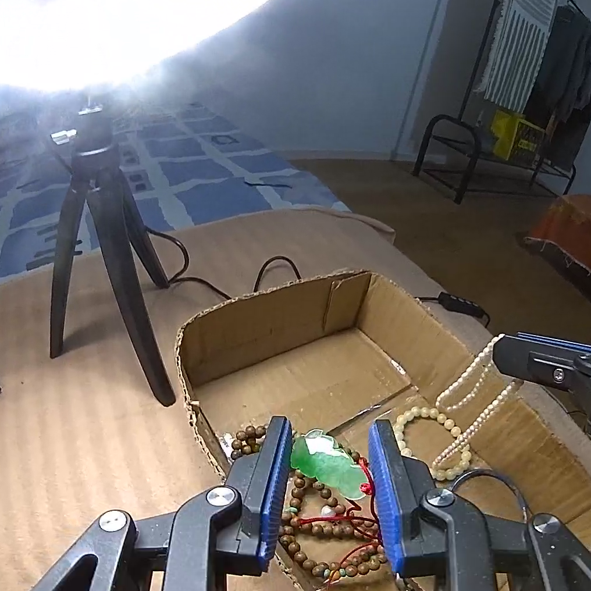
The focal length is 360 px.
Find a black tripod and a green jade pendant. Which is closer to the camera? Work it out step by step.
Black tripod: at (98, 182), depth ≈ 16.5 cm
Green jade pendant: at (318, 455), depth ≈ 11.7 cm
Compare the depths: 11.7 < 16.5
Closer: green jade pendant
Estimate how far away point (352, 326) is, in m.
0.316
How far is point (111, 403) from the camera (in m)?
0.226
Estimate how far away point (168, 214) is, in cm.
43.7
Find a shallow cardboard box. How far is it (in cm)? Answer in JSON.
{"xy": [341, 352], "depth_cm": 29.3}
